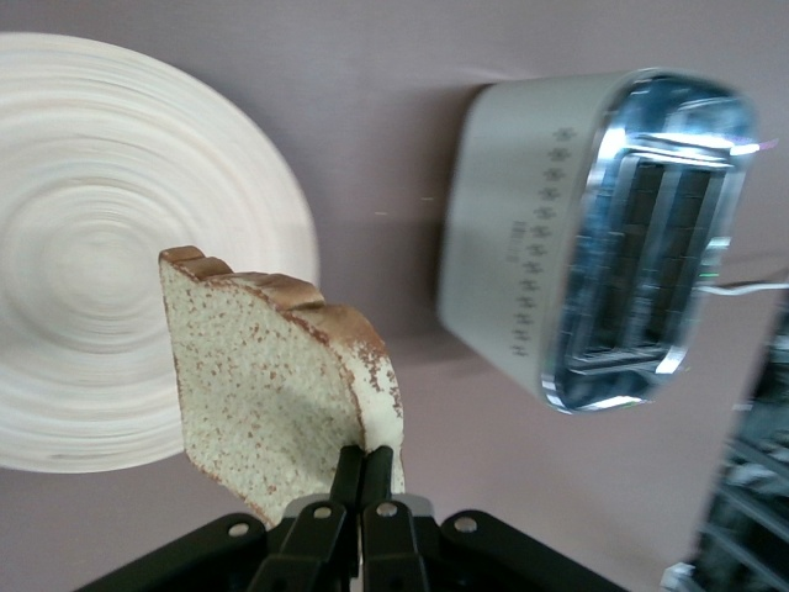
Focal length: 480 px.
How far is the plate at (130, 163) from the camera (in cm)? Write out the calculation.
True size ≈ 29.7 cm
Edges: (159, 62), (159, 459)
Size in pixels = 459 − 62 = 397 px
Distance = focal length × true size ÷ size in pixels = 480 × 29.7 ÷ 397 = 35.9 cm
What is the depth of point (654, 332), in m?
0.379
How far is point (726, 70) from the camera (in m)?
0.556
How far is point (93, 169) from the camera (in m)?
0.322
